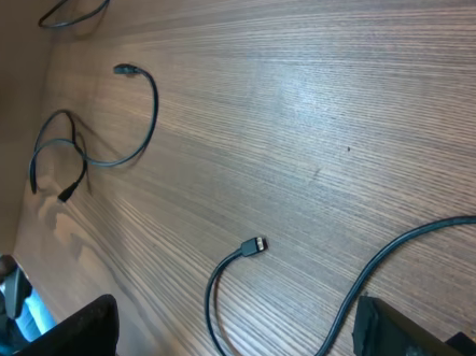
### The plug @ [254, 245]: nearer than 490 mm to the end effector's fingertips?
yes

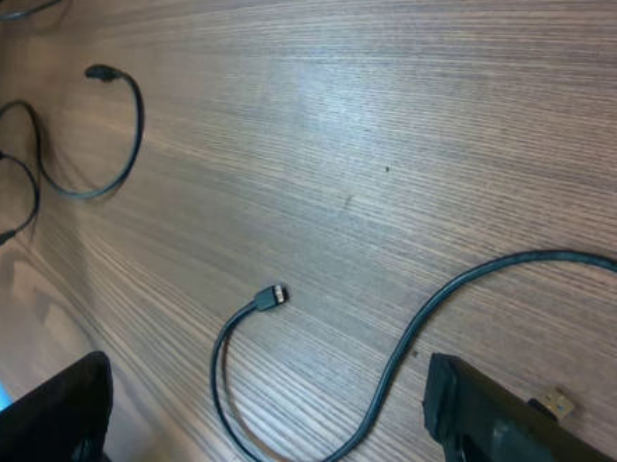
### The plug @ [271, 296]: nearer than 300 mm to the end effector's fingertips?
yes

